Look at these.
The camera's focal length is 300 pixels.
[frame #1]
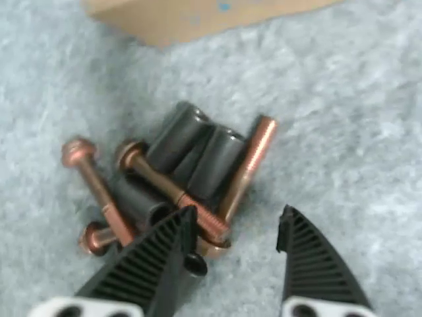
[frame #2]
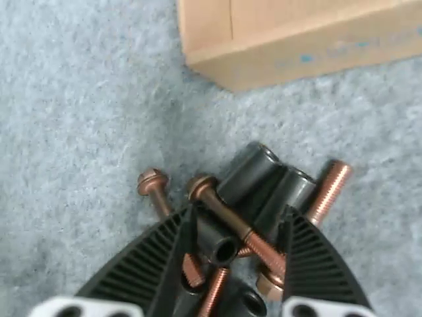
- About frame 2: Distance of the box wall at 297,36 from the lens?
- 108 mm
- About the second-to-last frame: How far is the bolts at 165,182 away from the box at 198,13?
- 80 mm
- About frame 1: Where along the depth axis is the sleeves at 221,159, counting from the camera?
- 144 mm
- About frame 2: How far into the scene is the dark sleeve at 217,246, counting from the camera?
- 154 mm
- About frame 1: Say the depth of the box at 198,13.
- 122 mm
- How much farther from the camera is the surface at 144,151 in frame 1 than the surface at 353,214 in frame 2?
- 23 mm
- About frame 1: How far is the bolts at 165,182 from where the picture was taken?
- 153 mm
